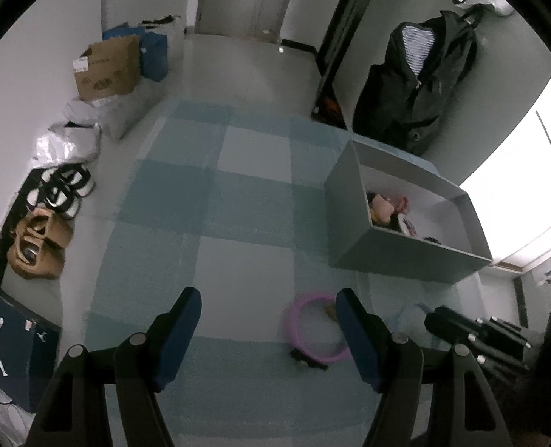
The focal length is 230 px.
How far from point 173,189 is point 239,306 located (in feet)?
0.373

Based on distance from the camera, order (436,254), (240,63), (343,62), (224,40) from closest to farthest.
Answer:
(436,254), (343,62), (240,63), (224,40)

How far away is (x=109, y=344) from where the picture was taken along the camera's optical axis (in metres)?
0.109

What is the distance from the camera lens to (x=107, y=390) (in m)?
0.091

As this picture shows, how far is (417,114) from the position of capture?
1.367ft

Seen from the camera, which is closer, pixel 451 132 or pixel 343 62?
pixel 451 132

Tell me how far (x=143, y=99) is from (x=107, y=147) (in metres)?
0.258

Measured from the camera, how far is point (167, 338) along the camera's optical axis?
6.9 centimetres

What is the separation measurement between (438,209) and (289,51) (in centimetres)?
224.4

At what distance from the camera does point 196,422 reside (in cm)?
9.9

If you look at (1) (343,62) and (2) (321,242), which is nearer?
(2) (321,242)

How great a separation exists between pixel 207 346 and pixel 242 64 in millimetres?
1694

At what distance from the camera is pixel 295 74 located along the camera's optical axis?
1425mm

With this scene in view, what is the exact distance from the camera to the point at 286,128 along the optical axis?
27.8cm

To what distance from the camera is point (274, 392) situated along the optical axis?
12.4cm

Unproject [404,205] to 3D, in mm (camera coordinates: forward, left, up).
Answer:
(235, -147, 22)

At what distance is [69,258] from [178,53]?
52.83 inches

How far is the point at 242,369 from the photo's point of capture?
12.8 cm

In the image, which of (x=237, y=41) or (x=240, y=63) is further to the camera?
(x=237, y=41)

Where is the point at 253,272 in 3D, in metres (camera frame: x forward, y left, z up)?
(0.168, 0.016, -0.036)

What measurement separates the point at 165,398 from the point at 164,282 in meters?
0.081

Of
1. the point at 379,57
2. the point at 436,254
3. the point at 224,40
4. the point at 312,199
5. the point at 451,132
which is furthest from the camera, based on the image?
the point at 224,40

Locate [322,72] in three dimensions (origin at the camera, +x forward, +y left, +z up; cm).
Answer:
(154.3, -38.5, 120.5)
